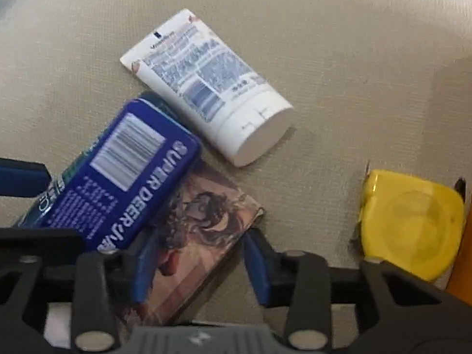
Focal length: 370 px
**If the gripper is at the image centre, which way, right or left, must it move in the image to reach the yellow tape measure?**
Right

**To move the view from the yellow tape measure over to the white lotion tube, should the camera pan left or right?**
Left

